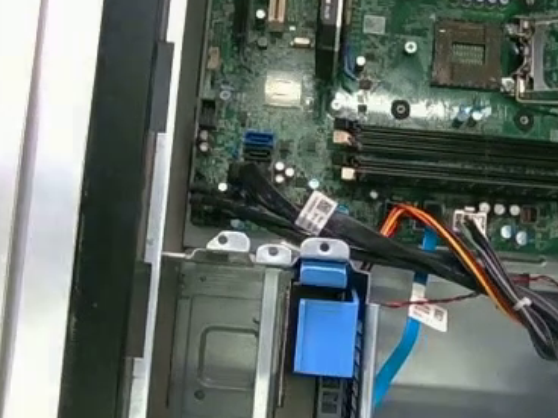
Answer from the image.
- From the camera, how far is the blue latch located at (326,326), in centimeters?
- 21.0 centimeters
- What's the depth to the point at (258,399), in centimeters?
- 21.2 centimeters
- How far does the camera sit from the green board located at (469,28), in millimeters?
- 363 millimeters
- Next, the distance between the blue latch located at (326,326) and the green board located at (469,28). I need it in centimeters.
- 23.7 centimeters
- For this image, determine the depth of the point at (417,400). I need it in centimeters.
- 35.8 centimeters
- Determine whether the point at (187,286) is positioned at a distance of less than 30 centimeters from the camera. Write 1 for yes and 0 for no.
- 0
